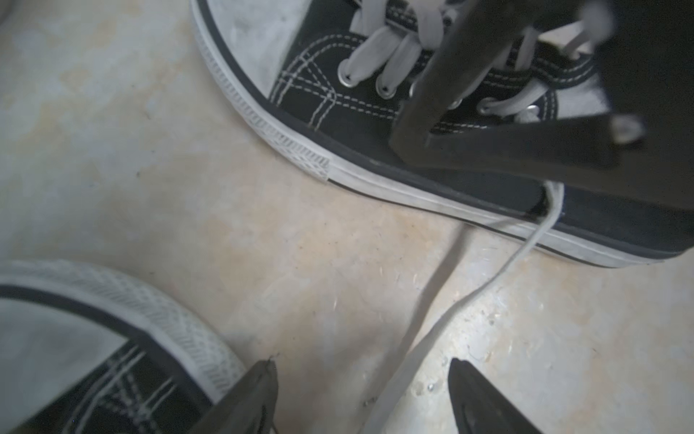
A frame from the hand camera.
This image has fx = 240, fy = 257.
Which way is the shoe at (295, 56), left or right of the gripper jaws?
Left

What is the depth gap between the gripper fingertips and the shoe at (295, 56), along the approach direction only?
5.3 centimeters

What vertical correction in the tool frame aligns the tool tip with the shoe at (295, 56)?
Up 10.2 centimeters

